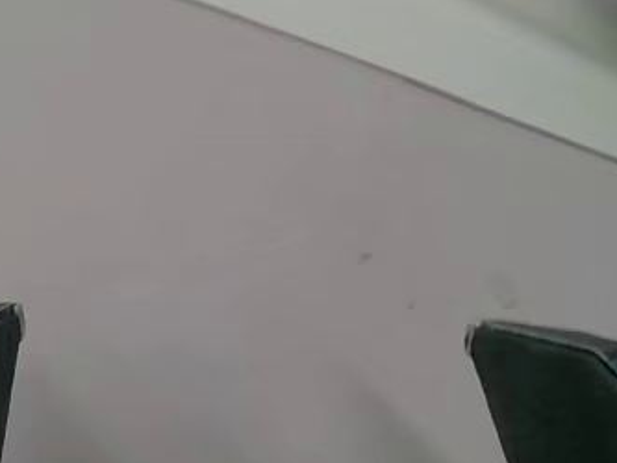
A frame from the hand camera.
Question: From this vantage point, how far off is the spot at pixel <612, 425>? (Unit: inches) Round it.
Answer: That's 3 inches.

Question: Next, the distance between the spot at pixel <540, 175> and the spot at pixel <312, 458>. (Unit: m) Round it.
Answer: 0.15 metres

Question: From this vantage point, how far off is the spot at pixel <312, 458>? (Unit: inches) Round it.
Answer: Depth: 6 inches.

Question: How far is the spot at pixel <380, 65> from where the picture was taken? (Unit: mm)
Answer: Around 261 millimetres.

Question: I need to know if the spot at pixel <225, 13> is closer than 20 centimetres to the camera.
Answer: No.

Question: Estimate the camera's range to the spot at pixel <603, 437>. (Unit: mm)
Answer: The camera is 77 millimetres from the spot at pixel <603, 437>.

